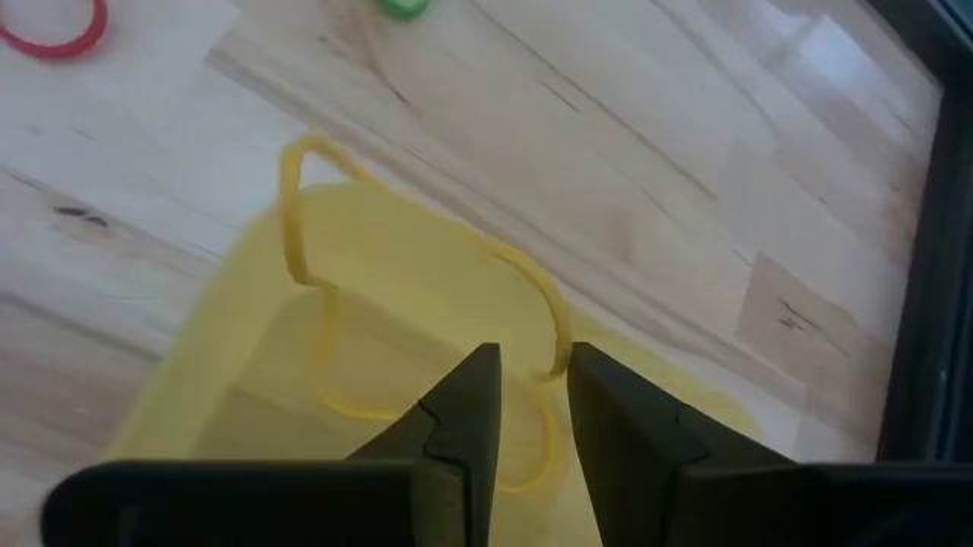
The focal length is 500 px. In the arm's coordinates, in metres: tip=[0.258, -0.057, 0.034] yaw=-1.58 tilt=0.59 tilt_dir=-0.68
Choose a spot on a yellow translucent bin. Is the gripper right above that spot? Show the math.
Yellow translucent bin: pixel (434, 298)
Going straight down, the gripper lands at: (454, 347)
Gap right in the image ≈ -0.007 m
Gap up in the image ≈ 0.016 m
Image right, in the arm's axes = (cos(yaw), sin(yaw)) = (cos(-1.58), sin(-1.58)) = (-0.009, -1.000)
Image up, in the arm's axes = (-sin(yaw), cos(yaw)) = (1.000, -0.009)
Move = gap right × image right + gap up × image up = -0.007 × (-0.009, -1.000) + 0.016 × (1.000, -0.009) = (0.016, 0.007) m
Target = tip + move = (0.258, -0.057) + (0.016, 0.007) = (0.274, -0.050) m
Length of the move = √(0.016² + 0.007²) = 0.017 m
Lined up (within 0.02 m)? 0.017 < 0.02, so yes
